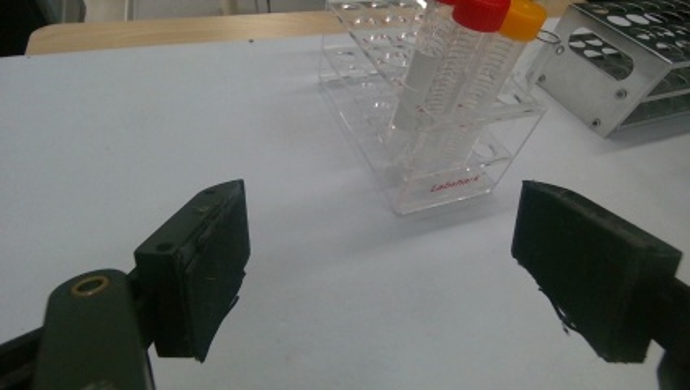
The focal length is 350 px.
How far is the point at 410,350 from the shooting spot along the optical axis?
0.558 feet

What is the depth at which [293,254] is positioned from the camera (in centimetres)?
19.7

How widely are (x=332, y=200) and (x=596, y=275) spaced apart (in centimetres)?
16.4

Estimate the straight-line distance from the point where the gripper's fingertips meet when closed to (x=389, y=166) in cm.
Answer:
14.3

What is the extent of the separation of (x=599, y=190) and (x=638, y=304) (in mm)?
241

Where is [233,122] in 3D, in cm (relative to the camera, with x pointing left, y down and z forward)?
(8.2, -5.3, 26.3)

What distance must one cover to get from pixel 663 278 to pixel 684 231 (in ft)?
0.839

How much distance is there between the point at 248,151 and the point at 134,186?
2.88 inches

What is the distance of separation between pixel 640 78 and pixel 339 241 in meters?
0.270

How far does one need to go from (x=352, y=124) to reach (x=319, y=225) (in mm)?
102

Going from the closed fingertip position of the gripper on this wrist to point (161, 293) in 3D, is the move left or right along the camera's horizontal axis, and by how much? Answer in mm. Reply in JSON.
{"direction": "left", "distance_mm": 44}

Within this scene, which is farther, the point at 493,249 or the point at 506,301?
the point at 493,249

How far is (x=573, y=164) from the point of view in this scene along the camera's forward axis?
0.919 ft

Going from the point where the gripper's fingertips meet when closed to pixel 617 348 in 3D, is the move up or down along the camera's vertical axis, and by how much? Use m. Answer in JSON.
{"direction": "down", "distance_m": 0.024}

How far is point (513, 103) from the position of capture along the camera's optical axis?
0.638 feet

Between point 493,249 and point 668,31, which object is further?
point 668,31

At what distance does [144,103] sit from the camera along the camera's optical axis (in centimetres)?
26.5

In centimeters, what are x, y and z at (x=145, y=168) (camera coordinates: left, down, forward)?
(12.6, -1.7, 22.4)

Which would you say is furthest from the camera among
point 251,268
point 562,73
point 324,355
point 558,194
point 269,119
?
point 562,73

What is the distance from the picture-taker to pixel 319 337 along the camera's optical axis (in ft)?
0.554

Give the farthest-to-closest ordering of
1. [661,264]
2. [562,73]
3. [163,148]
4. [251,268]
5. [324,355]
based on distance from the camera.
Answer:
1. [562,73]
2. [163,148]
3. [251,268]
4. [324,355]
5. [661,264]

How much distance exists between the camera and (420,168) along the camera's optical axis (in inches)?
7.75

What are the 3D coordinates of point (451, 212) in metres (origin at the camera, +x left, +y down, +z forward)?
(-0.071, 0.012, 0.232)

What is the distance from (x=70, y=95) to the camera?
10.27 inches

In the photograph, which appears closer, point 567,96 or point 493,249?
point 493,249

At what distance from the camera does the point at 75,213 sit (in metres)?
0.196

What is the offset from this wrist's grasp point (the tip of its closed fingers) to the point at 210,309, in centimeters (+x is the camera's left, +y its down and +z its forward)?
(3.9, 1.8, -3.8)
